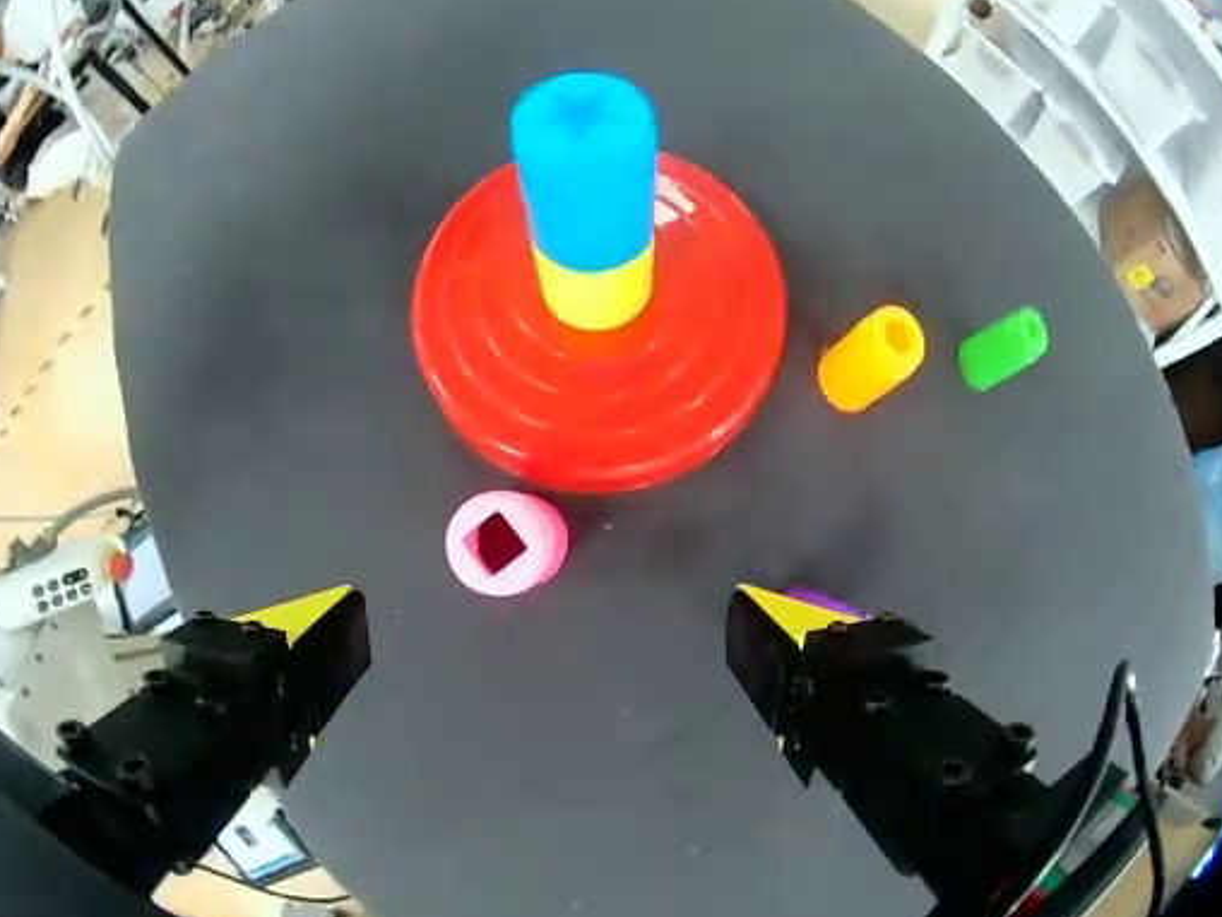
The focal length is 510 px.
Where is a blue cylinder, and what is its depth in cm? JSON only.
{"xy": [583, 126], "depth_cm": 11.4}
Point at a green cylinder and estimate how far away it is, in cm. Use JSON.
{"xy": [999, 350], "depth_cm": 17.7}
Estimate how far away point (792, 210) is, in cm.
23.4
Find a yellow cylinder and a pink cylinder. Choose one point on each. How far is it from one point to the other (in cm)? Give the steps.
Yellow cylinder: pixel (876, 355), depth ≈ 16.6 cm
Pink cylinder: pixel (508, 540), depth ≈ 17.8 cm
Gap across the image ≈ 15.4 cm
Depth gap = 17.8 - 16.6 = 1.2 cm
Straight-line distance = sqrt(gap across the image^2 + depth gap^2) = sqrt(15.4^2 + 1.2^2) = 15.4 cm
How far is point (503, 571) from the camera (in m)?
0.163
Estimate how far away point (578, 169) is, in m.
0.118
